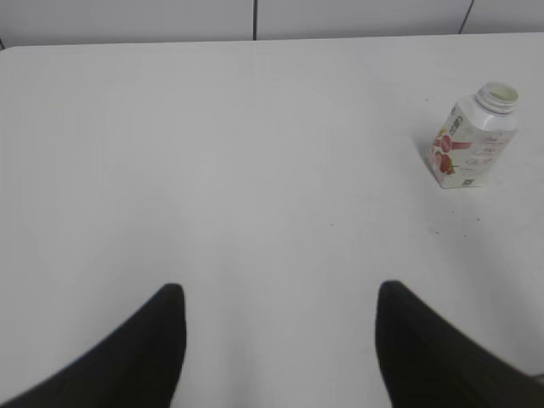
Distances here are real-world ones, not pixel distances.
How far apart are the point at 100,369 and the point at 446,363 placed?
6.4cm

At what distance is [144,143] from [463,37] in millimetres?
543

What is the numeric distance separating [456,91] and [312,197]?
29.3 cm

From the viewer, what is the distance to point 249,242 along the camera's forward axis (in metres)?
0.402

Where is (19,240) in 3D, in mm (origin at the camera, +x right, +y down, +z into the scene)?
(-241, 48, 404)

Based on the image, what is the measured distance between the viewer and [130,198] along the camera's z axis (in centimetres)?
44.1

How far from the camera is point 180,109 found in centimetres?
55.1

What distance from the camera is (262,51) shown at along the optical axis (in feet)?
2.145

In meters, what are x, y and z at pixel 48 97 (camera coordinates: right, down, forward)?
(-0.301, -0.125, 0.569)

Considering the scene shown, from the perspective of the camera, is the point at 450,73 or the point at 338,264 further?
the point at 450,73

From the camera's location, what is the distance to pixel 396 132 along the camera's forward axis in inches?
20.41

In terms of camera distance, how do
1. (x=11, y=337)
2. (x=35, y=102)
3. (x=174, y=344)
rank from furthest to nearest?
(x=35, y=102) → (x=11, y=337) → (x=174, y=344)

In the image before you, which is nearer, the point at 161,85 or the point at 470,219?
the point at 470,219

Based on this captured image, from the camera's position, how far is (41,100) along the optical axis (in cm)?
56.4

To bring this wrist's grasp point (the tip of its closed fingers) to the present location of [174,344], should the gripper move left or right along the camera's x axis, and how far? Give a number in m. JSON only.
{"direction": "left", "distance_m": 0.027}

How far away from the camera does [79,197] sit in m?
0.442

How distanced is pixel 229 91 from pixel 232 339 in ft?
1.161

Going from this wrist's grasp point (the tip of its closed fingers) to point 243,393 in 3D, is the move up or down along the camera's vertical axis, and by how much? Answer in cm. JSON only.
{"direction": "down", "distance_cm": 11.4}

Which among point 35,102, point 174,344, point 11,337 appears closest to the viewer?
point 174,344

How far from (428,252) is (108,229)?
1.012ft

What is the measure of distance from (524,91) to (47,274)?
0.628 meters

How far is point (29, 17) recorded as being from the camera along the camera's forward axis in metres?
0.647

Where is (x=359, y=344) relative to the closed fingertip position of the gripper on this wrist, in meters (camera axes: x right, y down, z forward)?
(0.067, 0.087, 0.214)

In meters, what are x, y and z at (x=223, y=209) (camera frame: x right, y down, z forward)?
(-0.050, 0.020, 0.430)

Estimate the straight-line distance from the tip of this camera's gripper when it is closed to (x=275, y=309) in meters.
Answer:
0.243

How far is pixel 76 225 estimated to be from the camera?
416 mm

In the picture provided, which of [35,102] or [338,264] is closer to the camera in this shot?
[338,264]
